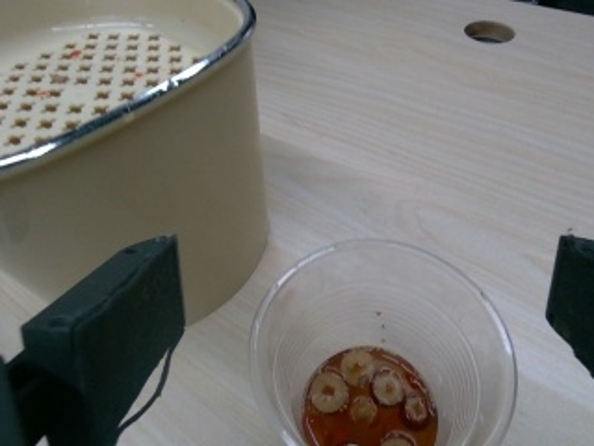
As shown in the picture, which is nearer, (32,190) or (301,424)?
(32,190)

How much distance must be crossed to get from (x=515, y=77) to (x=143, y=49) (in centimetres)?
30.3

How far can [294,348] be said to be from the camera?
0.154 m

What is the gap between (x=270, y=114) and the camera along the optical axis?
33.4 centimetres

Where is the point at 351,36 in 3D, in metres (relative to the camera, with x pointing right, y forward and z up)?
(0.056, 0.407, 0.190)

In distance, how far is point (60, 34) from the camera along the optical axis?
8.48 inches

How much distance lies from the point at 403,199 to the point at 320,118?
0.106 meters

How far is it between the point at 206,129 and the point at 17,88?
0.100m

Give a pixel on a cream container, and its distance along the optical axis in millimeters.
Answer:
(103, 147), 129 millimeters

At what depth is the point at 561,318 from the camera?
3.22 inches

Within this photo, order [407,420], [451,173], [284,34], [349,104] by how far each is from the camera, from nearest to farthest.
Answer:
[407,420]
[451,173]
[349,104]
[284,34]

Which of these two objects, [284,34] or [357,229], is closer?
[357,229]

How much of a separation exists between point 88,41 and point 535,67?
0.352m

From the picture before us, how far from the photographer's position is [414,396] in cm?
15.5

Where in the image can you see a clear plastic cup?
(385,363)

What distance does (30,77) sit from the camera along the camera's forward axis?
0.195 metres

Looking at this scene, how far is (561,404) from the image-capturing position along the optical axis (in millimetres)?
177

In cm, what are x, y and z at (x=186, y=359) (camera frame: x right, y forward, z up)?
(-5.5, 20.9, -6.9)

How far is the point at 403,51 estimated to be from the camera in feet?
1.250
